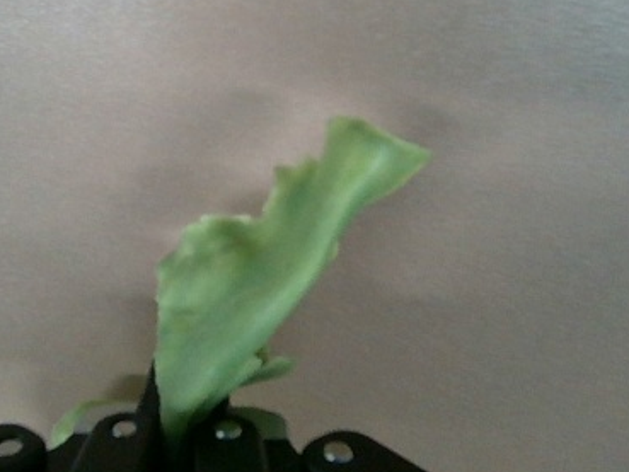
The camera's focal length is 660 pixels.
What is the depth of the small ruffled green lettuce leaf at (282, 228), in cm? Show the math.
Real size ≈ 6.9 cm
Endpoints: (160, 411), (356, 119)
Apparent size = √((356 - 160)² + (411 - 119)²) = 352 px
Depth = focal length × real size / apparent size = 660 × 6.9 / 352 = 12.9 cm
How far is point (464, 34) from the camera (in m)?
0.149
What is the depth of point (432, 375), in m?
0.172
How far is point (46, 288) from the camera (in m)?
0.173
